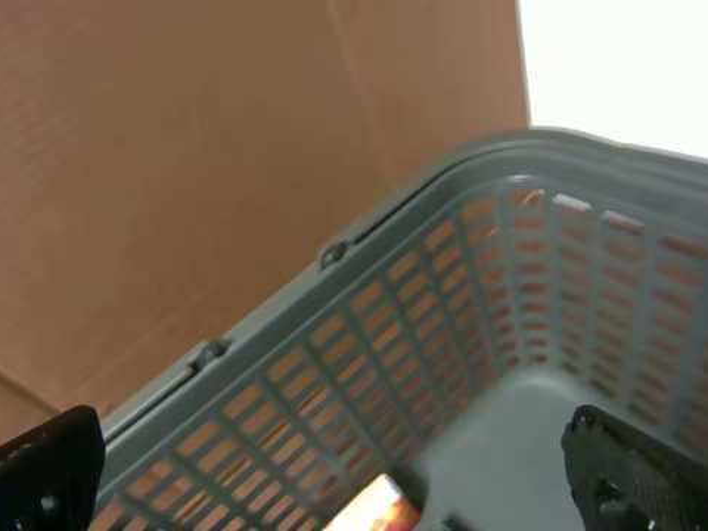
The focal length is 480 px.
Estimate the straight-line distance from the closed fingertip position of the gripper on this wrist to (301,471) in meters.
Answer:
0.30

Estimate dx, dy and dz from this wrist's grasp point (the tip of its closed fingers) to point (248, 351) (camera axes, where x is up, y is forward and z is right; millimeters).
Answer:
(-20, 201, -60)

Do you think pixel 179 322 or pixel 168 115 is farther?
pixel 179 322

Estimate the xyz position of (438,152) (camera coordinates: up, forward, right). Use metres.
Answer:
(0.123, 0.529, 0.091)

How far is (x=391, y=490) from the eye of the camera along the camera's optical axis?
0.39 metres

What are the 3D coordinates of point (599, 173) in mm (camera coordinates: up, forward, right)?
(56, 295, 147)

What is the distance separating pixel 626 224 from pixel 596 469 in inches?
10.19

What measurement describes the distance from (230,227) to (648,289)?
316mm

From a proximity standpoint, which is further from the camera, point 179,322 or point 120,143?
point 179,322

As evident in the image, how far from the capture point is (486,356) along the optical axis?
0.45m

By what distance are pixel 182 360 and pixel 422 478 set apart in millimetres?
264

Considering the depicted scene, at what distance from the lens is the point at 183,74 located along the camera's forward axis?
1.128ft

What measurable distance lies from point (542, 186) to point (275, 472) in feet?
0.92

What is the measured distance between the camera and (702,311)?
0.29 m

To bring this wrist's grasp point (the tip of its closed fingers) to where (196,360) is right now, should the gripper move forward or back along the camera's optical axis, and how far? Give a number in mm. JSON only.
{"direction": "forward", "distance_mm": 187}

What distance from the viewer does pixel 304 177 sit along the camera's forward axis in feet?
1.45

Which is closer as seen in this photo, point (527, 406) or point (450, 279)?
point (450, 279)

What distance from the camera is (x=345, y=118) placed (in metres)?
0.44

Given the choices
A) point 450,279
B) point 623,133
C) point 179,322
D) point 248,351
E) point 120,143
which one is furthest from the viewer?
point 623,133

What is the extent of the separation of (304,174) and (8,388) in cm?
29.5

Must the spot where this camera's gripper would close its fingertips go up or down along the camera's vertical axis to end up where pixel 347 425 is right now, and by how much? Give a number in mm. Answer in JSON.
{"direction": "down", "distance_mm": 92}

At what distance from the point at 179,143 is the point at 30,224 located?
119mm

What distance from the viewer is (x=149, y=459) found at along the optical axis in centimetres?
28.1

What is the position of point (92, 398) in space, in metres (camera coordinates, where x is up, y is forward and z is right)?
(-0.114, 0.394, -0.223)

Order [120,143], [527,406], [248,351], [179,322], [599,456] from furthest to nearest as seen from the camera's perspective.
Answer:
[527,406] > [179,322] > [120,143] > [248,351] > [599,456]

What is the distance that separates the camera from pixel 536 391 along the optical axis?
461mm

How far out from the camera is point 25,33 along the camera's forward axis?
0.28 meters
